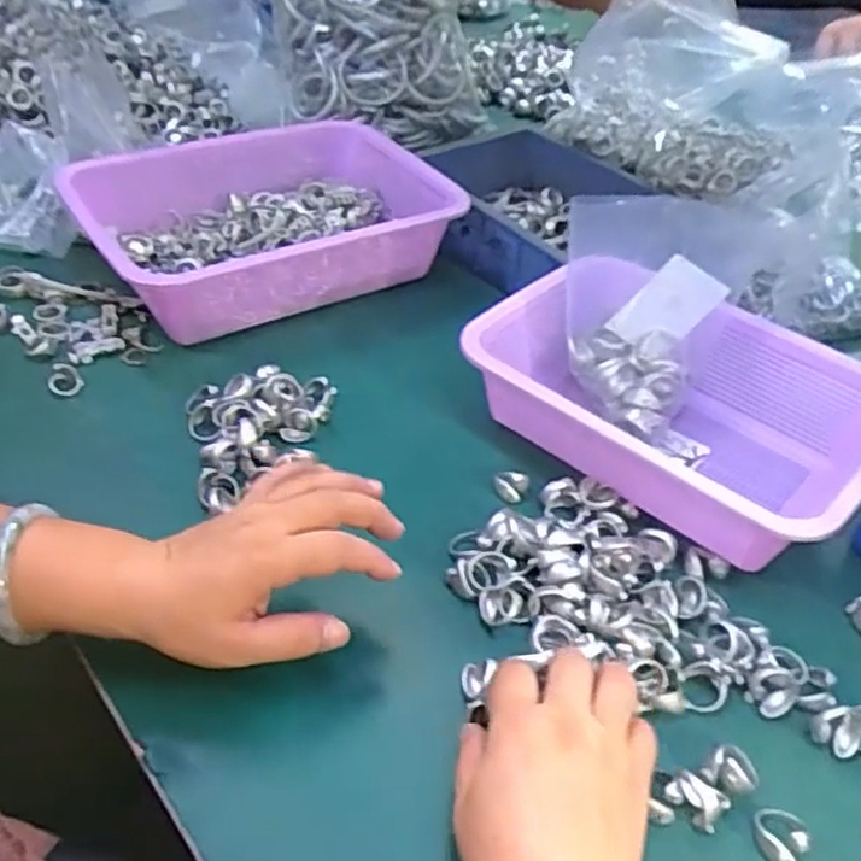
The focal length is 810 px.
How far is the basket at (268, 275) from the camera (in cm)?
71.7
